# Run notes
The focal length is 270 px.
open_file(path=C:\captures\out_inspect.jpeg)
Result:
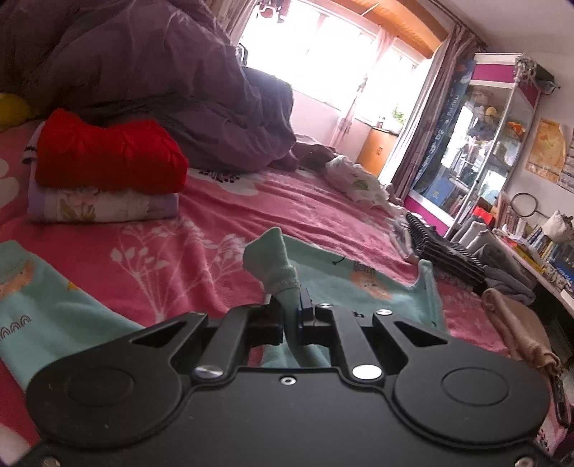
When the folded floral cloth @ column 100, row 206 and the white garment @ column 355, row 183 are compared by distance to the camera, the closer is the folded floral cloth.
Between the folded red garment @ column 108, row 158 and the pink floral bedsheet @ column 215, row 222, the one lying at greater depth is the pink floral bedsheet.
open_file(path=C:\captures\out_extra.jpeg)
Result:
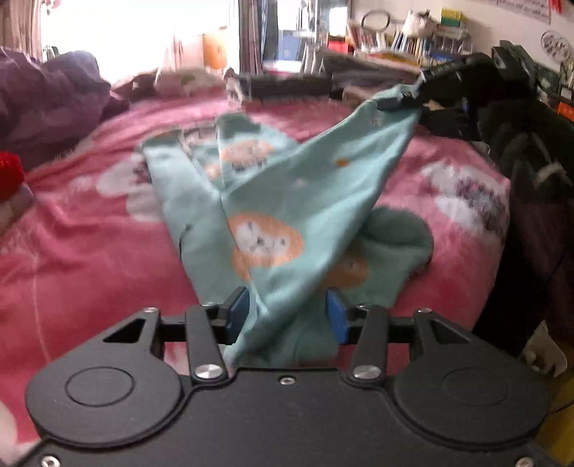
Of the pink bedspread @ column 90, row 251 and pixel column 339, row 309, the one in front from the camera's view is pixel column 339, row 309.
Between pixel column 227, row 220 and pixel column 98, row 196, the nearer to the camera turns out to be pixel column 227, row 220.
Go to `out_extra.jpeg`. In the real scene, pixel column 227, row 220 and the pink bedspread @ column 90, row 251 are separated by 0.136 meters, point to point.
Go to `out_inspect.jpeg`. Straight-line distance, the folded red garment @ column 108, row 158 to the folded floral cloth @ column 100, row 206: 0.056 meters.
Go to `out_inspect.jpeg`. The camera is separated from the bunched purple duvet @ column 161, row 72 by 0.423 meters.
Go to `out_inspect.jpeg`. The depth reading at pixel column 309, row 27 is 2.668 meters.
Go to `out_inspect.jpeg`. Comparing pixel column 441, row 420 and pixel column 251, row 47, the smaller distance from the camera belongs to pixel column 441, row 420.
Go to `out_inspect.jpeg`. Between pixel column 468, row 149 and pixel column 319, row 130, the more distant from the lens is pixel column 319, row 130.
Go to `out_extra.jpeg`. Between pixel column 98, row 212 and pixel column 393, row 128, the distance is 0.323 meters.
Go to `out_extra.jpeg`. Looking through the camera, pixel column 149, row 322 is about 0.082 meters away.
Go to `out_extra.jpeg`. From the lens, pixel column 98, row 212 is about 0.241 meters away.
